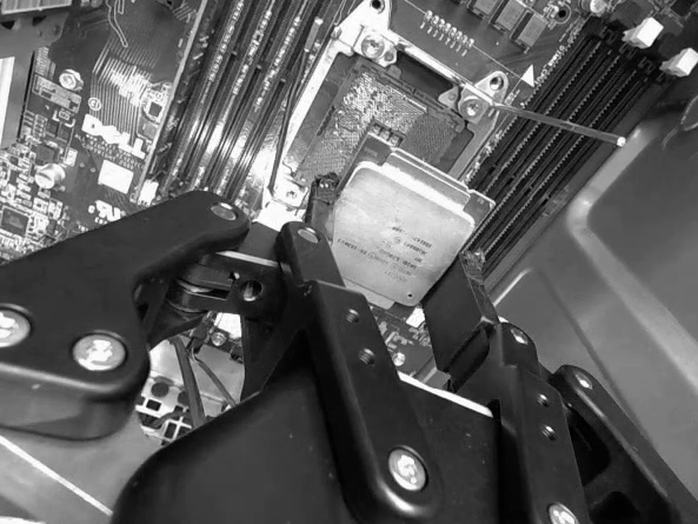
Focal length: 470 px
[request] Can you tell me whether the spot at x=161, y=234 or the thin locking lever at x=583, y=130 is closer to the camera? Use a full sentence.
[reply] Of the thin locking lever at x=583, y=130 and the spot at x=161, y=234, the one nearer the lens is the spot at x=161, y=234.
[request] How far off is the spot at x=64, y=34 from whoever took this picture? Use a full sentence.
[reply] The distance from the camera to the spot at x=64, y=34 is 7.0 inches.
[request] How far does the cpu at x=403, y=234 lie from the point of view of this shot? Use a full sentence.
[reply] From the lens, the cpu at x=403, y=234 is about 5.8 inches away.
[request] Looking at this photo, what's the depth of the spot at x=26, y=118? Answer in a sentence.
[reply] The distance from the camera to the spot at x=26, y=118 comes out to 7.6 inches.
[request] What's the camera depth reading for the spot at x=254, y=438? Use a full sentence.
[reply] The range from the camera to the spot at x=254, y=438 is 2.5 inches.
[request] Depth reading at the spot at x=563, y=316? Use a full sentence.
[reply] The spot at x=563, y=316 appears at a camera distance of 7.5 inches.
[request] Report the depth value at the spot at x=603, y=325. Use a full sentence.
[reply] From the lens, the spot at x=603, y=325 is about 6.7 inches away.
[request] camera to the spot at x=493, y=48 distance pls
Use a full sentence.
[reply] Measured from the camera, the spot at x=493, y=48 is 7.0 inches away.
